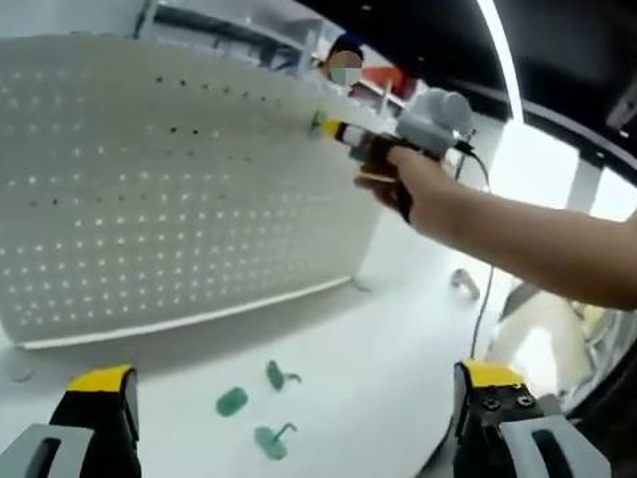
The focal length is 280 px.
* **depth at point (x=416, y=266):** 88 cm
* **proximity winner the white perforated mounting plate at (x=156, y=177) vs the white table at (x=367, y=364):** the white perforated mounting plate
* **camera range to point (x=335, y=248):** 57 cm
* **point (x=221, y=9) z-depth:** 199 cm
